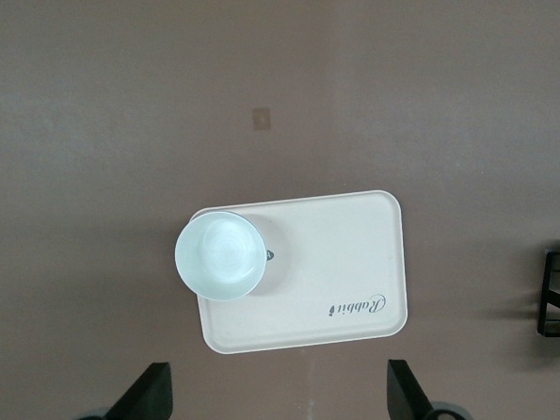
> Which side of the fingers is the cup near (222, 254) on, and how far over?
0.105 meters left
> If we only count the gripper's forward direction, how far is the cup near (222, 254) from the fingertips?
0.352 meters
